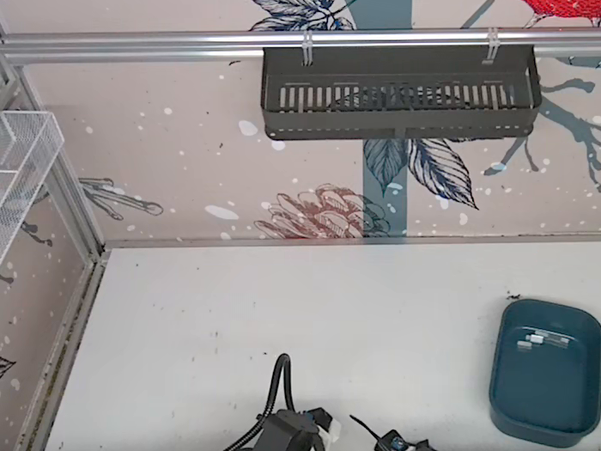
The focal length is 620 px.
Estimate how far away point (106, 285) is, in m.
1.174
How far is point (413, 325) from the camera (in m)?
1.083
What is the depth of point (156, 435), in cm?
97.4
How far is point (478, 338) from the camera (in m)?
1.084
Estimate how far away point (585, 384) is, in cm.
101.3
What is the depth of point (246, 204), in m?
1.214
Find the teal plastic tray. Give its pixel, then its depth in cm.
(547, 362), 104.8 cm
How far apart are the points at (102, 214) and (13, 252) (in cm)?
44.0
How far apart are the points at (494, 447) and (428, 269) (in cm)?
37.8
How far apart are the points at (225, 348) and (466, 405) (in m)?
0.421
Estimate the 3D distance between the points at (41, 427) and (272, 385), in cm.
52.1
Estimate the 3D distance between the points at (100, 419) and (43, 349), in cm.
23.5
